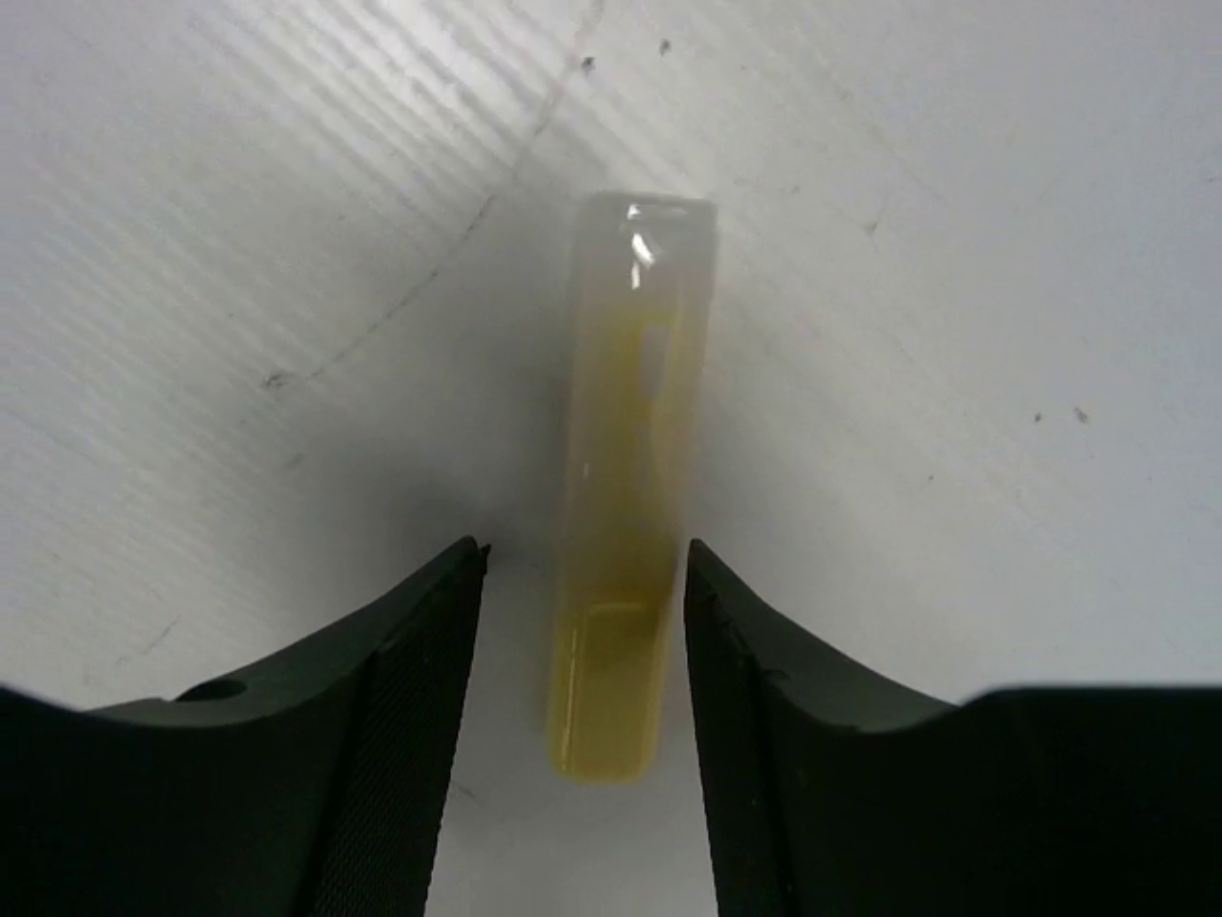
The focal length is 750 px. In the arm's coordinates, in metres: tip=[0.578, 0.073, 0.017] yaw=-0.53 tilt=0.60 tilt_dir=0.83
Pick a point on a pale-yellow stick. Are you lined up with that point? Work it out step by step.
Pale-yellow stick: pixel (631, 440)
Going straight down, the gripper lands at: (579, 553)
Offset right in the picture ≈ 0.009 m
Offset up in the picture ≈ 0.024 m
Picture right, in the arm's axes = (cos(yaw), sin(yaw)) = (cos(-0.53), sin(-0.53)) = (0.863, -0.506)
Picture up, in the arm's axes = (-sin(yaw), cos(yaw)) = (0.506, 0.863)
Move = offset right × picture right + offset up × picture up = 0.009 × (0.863, -0.506) + 0.024 × (0.506, 0.863) = (0.020, 0.016) m
Goal = tip + move = (0.578, 0.073) + (0.020, 0.016) = (0.598, 0.089) m
Distance to move = √(0.020² + 0.016²) = 0.026 m
Lined up (within 0.02 m)? 0.026 ≥ 0.02, so no
